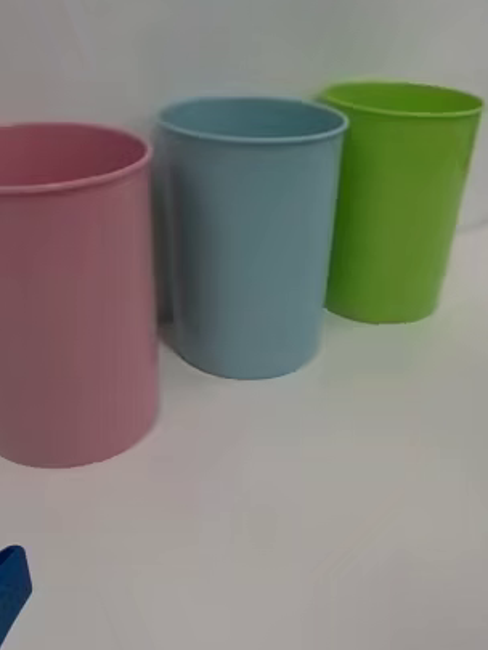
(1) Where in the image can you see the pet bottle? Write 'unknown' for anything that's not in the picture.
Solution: unknown
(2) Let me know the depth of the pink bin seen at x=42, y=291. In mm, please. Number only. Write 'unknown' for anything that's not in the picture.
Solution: 416
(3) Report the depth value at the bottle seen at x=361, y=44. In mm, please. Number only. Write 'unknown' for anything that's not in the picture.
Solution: unknown
